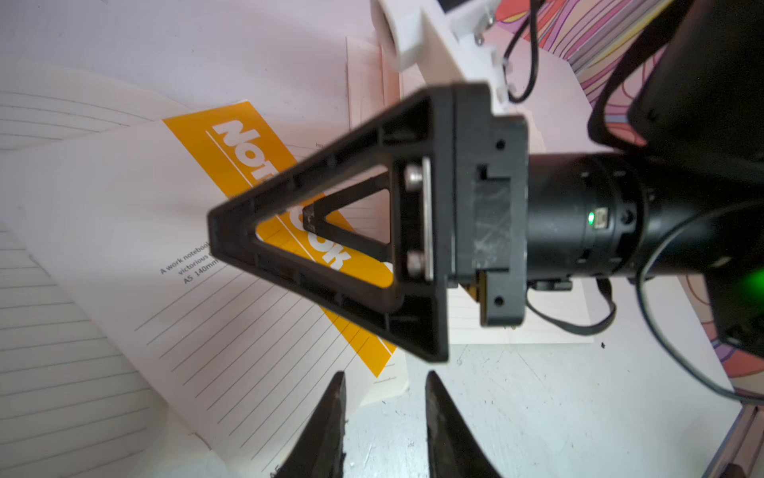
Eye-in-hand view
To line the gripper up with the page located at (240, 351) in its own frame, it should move 0.08 meters left and 0.04 meters down.
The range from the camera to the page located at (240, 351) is 0.16 meters.
